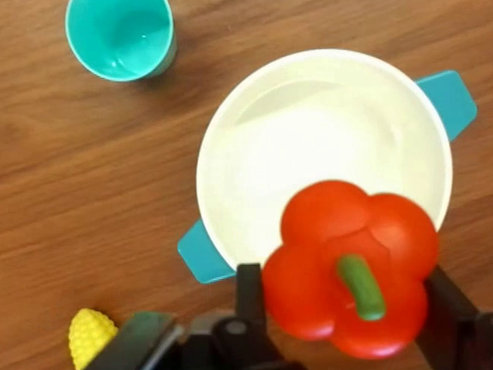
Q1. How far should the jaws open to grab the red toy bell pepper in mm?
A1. roughly 40 mm

